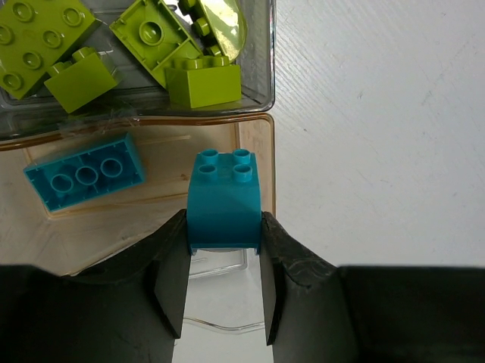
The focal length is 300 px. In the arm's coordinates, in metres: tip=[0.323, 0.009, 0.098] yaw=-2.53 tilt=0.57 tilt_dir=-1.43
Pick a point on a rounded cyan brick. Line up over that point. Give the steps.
Rounded cyan brick: pixel (223, 200)
Spot straight below the gripper: (226, 217)
Error right in the picture ~ -0.004 m
Error up in the picture ~ 0.016 m
Picture right, in the arm's axes = (cos(yaw), sin(yaw)) = (cos(-2.53), sin(-2.53)) = (-0.819, -0.574)
Picture up, in the arm's axes = (-sin(yaw), cos(yaw)) = (0.574, -0.819)
Move = error right * picture right + error up * picture up = -0.004 * (-0.819, -0.574) + 0.016 * (0.574, -0.819) = (0.012, -0.011) m
New position = tip + move = (0.323, 0.009) + (0.012, -0.011) = (0.335, -0.002) m
Length of the move = sqrt(0.012**2 + (-0.011)**2) = 0.016 m
Lined up before the move (within 0.02 m)? 0.016 < 0.02, so yes
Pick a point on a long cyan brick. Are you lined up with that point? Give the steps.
Long cyan brick: pixel (84, 181)
Spot straight below the gripper: (226, 217)
Error right in the picture ~ -0.077 m
Error up in the picture ~ 0.004 m
Picture right, in the arm's axes = (cos(yaw), sin(yaw)) = (cos(-2.53), sin(-2.53)) = (-0.819, -0.574)
Picture up, in the arm's axes = (-sin(yaw), cos(yaw)) = (0.574, -0.819)
Move = error right * picture right + error up * picture up = -0.077 * (-0.819, -0.574) + 0.004 * (0.574, -0.819) = (0.065, 0.041) m
New position = tip + move = (0.323, 0.009) + (0.065, 0.041) = (0.388, 0.050) m
Length of the move = sqrt(0.065**2 + 0.041**2) = 0.077 m
Lined up (within 0.02 m)? 0.077 >= 0.02, so no
